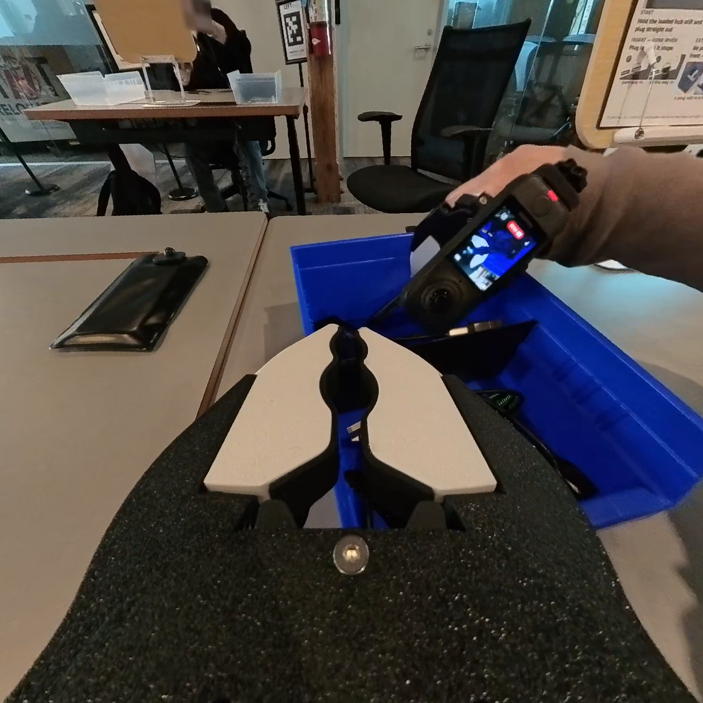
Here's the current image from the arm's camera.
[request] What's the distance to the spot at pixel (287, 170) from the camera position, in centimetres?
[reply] 312.3
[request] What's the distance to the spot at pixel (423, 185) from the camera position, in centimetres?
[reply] 138.6
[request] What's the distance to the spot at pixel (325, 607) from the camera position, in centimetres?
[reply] 4.3
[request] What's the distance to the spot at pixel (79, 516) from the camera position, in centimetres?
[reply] 22.0
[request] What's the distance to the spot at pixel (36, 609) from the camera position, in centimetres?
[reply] 18.4
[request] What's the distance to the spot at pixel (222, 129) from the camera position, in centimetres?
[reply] 138.3
